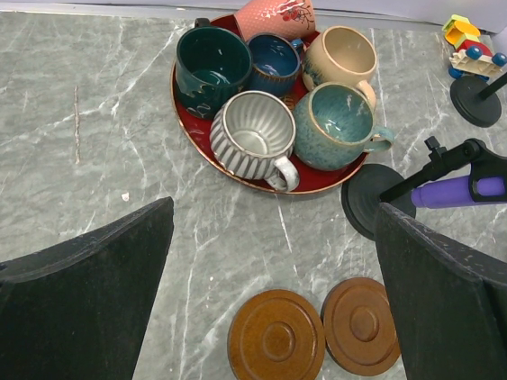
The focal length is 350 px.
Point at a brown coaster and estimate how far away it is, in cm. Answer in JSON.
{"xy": [276, 333], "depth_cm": 38.5}
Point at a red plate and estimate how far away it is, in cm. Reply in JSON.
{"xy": [315, 180], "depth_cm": 47.6}
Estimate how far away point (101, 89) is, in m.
0.443
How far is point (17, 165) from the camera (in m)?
0.378
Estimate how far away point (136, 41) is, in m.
0.487
